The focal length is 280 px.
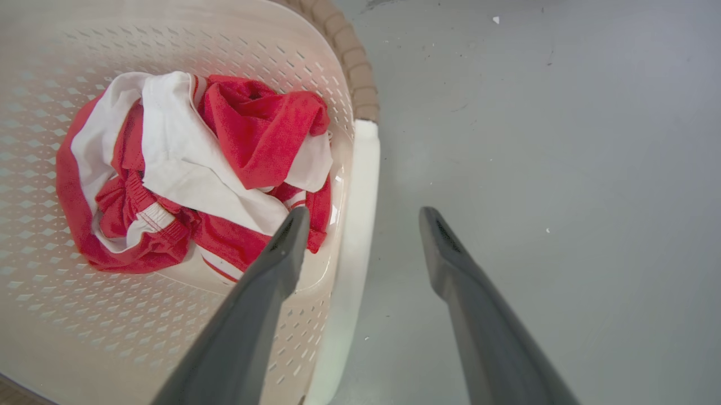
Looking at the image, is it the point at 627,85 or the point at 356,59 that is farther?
the point at 627,85

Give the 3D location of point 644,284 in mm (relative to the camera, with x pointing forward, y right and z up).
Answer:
(235, 254, -75)

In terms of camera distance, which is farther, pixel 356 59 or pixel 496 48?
pixel 496 48

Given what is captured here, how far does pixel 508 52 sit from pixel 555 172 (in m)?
0.12

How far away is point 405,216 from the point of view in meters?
0.26

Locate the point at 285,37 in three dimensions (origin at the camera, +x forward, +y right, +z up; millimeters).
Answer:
(169, -44, 100)

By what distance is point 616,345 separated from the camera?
0.784 feet

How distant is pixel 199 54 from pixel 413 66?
0.18 m

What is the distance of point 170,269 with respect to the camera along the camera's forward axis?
289mm

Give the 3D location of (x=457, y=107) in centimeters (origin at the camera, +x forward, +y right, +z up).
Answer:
(25.5, 9.1, 8.5)

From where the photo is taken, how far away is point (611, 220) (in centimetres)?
23.8

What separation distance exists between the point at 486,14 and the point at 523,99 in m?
0.09

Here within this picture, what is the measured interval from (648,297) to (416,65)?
0.973 feet

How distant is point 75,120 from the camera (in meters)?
0.24

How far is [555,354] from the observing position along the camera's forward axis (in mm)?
245

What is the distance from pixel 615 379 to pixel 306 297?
29.3 cm

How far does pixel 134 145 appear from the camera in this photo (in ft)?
0.75

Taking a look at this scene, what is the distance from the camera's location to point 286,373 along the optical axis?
18.8 cm

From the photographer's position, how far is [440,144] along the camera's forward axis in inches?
10.15

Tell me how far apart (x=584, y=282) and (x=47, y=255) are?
19.33 inches

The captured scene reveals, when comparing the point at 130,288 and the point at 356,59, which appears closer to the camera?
the point at 356,59
